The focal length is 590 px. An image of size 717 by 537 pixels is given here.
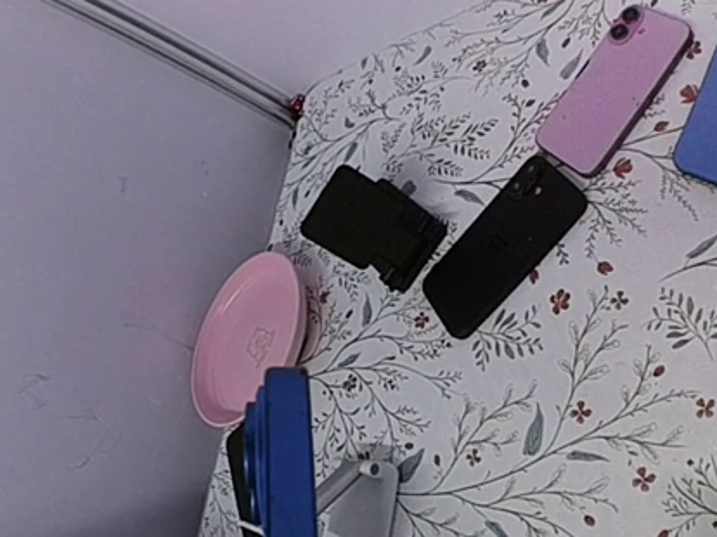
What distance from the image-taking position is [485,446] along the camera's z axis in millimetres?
397

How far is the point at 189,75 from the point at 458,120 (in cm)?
39.1

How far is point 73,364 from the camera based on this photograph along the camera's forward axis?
0.604m

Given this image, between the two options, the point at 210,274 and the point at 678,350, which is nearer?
the point at 678,350

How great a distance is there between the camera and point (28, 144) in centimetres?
58.6

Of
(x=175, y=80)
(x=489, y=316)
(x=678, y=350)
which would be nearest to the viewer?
(x=678, y=350)

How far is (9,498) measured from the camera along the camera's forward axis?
533mm

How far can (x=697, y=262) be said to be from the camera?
1.076ft

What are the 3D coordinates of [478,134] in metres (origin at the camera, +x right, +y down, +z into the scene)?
(0.108, -0.118, 0.508)

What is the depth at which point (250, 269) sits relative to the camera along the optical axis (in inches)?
26.39

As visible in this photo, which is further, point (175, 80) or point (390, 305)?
point (175, 80)

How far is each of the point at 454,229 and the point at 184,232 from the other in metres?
0.371

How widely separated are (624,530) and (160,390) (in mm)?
543

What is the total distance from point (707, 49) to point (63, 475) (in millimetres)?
738

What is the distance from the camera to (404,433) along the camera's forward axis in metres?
0.455

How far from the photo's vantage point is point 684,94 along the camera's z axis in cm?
36.6

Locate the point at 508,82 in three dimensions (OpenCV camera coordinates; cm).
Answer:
(13.6, -16.5, 50.0)

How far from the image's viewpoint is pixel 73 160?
623 millimetres

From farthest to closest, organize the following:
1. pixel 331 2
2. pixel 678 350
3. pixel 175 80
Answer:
pixel 175 80
pixel 331 2
pixel 678 350

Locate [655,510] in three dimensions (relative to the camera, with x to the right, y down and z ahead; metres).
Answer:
(0.175, 0.136, 0.293)

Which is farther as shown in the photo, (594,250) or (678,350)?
(594,250)

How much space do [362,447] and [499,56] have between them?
1.220 ft

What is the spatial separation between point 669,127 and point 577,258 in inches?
4.55
